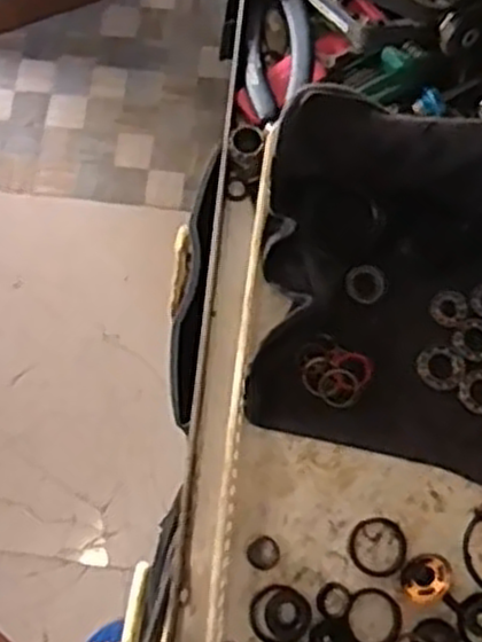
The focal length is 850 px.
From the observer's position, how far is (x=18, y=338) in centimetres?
142.5

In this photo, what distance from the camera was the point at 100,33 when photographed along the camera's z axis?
1.541m

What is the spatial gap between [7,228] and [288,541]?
1069 mm

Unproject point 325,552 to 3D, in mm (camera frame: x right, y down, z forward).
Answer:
(51, 140, 531)

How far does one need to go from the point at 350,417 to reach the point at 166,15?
120.7 cm

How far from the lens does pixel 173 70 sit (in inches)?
58.80

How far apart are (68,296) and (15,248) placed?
0.420 feet

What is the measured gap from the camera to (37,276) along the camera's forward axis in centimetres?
145.3

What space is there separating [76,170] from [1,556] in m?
0.660

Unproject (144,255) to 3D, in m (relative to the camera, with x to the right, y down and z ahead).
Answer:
(-0.167, -0.114, 1.453)

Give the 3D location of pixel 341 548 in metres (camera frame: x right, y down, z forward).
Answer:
(0.061, 0.138, 0.532)

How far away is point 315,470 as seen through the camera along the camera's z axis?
0.541 metres

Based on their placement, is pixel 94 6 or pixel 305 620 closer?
pixel 305 620

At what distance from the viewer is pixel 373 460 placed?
543 mm

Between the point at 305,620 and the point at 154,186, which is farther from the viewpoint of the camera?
the point at 154,186

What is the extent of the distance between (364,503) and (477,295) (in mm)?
154

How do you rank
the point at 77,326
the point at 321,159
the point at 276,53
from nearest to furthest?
the point at 321,159 → the point at 276,53 → the point at 77,326

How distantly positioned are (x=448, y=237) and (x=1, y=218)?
1.073 metres

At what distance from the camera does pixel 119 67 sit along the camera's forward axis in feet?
5.019

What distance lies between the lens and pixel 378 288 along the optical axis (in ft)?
1.830

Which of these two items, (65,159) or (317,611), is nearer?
(317,611)

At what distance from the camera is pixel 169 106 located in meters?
1.493

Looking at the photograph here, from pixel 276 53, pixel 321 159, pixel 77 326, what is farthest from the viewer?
pixel 77 326
